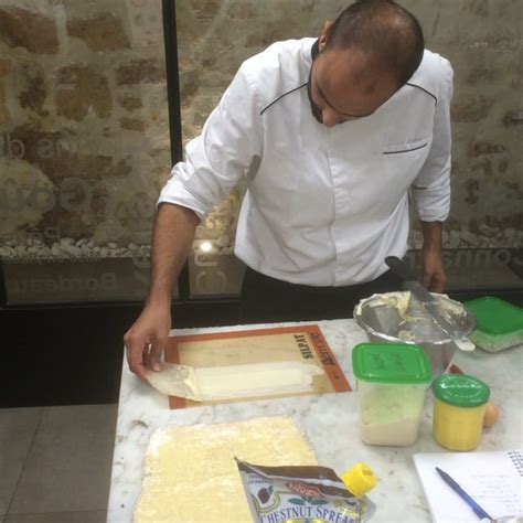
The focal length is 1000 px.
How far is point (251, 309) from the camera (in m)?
2.732
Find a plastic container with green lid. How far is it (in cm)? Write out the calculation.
Location: (391, 391)
Endpoints: (390, 343), (391, 445)
Size in pixels = sqrt((391 - 390)^2 + (445 - 343)^2) = 102 px
True size: about 18.6 cm
Depth = focal length * true size / size in pixels = 1000 * 18.6 / 102 = 182.4 cm
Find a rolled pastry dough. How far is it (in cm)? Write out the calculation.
Location: (212, 469)
Endpoints: (135, 509), (300, 434)
Size in pixels = sqrt((300 - 135)^2 + (509 - 434)^2) = 181 px
True size: about 33.0 cm
Depth = focal length * true size / size in pixels = 1000 * 33.0 / 181 = 182.3 cm
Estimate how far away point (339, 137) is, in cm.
235.8
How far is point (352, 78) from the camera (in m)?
2.034
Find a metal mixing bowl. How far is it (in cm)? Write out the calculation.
Location: (413, 324)
Endpoints: (354, 308), (468, 334)
Size in pixels = sqrt((468 - 354)^2 + (334 - 308)^2) = 117 px
True size: about 24.6 cm
Depth = focal length * true size / size in pixels = 1000 * 24.6 / 117 = 210.3 cm
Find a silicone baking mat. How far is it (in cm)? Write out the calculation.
Location: (258, 353)
Endpoints: (166, 353), (335, 360)
Size in pixels = sqrt((335 - 166)^2 + (360 - 353)^2) = 169 px
True size: about 37.3 cm
Depth = focal length * true size / size in pixels = 1000 * 37.3 / 169 = 220.7 cm
